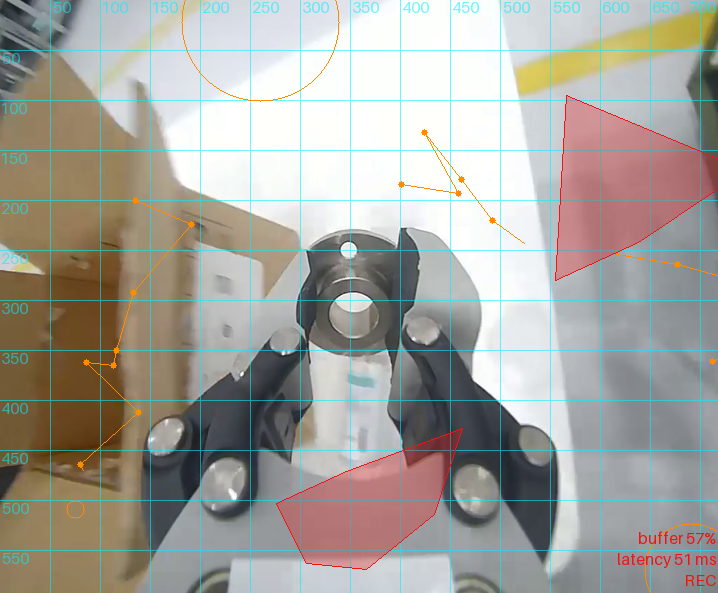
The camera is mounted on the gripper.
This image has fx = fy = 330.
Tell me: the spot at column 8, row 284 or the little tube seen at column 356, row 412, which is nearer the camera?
The little tube seen at column 356, row 412.
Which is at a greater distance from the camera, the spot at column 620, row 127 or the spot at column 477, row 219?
The spot at column 620, row 127.
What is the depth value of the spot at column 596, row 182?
Approximately 78.1 centimetres.
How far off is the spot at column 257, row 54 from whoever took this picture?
Approximately 145.4 centimetres.
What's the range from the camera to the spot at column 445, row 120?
Approximately 32.2 centimetres.
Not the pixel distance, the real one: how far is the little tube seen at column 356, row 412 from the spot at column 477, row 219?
Approximately 22.1 centimetres.
